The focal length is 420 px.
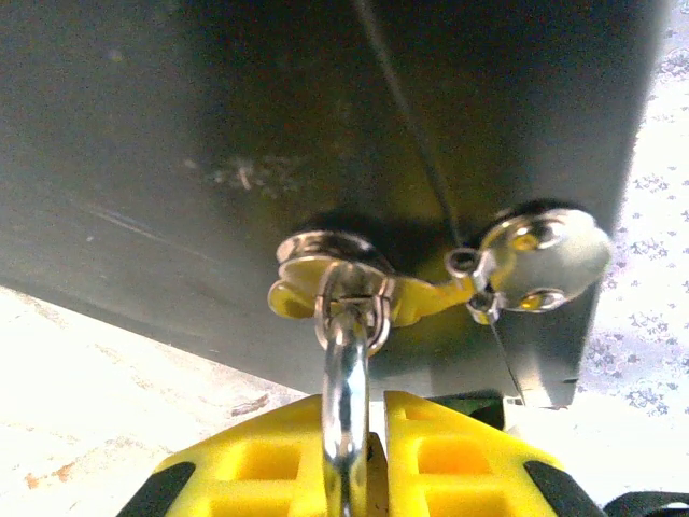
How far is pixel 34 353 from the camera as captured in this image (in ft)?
0.349

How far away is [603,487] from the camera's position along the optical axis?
21.81 inches

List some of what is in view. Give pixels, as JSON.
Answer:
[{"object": "yellow hasp", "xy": [416, 302]}]

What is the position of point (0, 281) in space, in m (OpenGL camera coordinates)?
(-0.080, -0.005, -0.096)

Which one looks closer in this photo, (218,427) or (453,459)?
(453,459)

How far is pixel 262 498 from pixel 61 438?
0.089 metres

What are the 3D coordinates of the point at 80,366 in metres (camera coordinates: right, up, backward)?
(-0.075, -0.030, -0.117)

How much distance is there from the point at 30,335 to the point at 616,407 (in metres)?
0.690

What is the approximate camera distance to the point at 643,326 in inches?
24.11

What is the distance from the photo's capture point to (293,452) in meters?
0.067

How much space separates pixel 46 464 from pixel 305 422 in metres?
0.085

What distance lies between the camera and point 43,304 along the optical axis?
107 millimetres

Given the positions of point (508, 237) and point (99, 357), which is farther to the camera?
point (99, 357)

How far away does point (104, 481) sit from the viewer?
12.6cm

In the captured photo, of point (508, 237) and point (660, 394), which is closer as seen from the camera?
point (508, 237)

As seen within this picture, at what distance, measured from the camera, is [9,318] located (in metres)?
0.101

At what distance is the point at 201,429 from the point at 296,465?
109mm

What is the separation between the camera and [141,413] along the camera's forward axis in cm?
13.5
